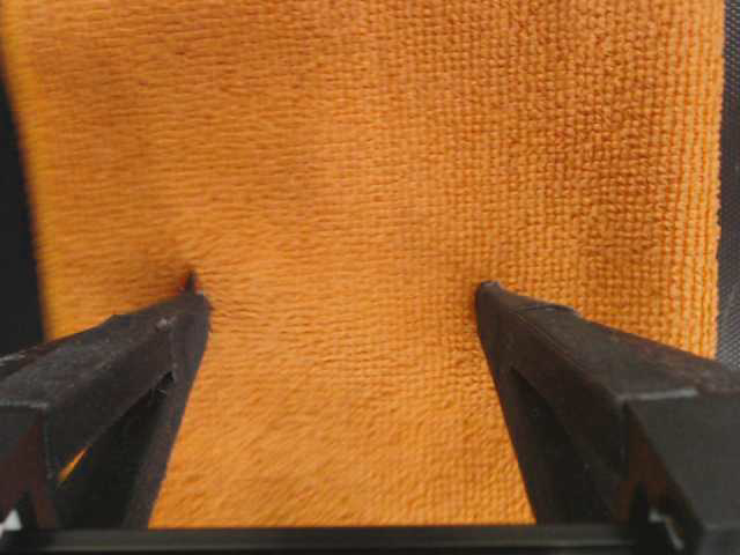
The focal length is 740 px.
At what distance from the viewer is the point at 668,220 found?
139 millimetres

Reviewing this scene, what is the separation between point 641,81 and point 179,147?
0.090m

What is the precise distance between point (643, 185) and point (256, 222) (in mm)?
76

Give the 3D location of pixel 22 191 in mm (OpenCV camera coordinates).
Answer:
(-69, -17, 152)

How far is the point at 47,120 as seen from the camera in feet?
0.489

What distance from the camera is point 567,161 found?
141 mm

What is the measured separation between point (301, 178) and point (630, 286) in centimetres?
7.1

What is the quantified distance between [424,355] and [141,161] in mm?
70

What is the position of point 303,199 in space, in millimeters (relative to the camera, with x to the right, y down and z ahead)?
(-11, -15, 147)

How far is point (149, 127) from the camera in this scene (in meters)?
0.148

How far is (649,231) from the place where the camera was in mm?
140

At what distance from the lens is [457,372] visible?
0.491 ft

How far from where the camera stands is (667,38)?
0.133m

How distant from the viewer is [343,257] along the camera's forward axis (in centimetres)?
14.8

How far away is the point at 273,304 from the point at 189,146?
3.6cm

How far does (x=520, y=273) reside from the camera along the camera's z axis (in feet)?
0.493

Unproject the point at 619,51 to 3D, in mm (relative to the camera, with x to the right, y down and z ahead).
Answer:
(48, -41, 135)

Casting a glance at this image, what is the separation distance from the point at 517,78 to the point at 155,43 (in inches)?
2.77
